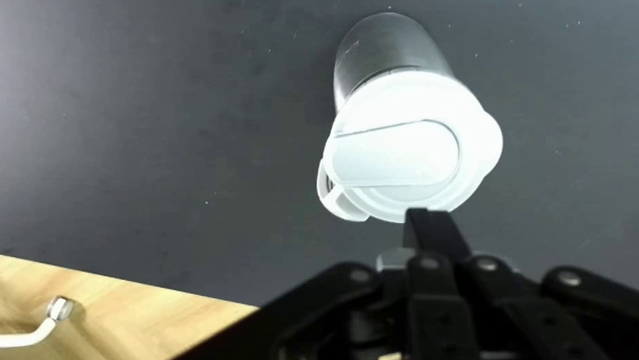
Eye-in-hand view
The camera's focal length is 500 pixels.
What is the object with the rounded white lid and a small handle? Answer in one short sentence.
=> It looks like a clear pitcher or jug with a white lid.
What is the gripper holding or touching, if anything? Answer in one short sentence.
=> The gripper does not appear to be holding anything.
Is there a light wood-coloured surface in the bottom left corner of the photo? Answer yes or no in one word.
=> Yes
how far away is the point at (558, 7) from the camera in this shot
In centimetres, please. Roughly is fine.
=> 45 cm
How far back from the lens is the flask @ (388, 48) in centimetres? Roughly is fine.
=> 35 cm
Estimate depth: the point at (131, 357). In centimetres, please. Roughly is fine.
=> 166 cm
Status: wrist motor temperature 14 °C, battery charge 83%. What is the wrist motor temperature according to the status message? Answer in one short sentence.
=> The wrist motor temperature is 14 °C.
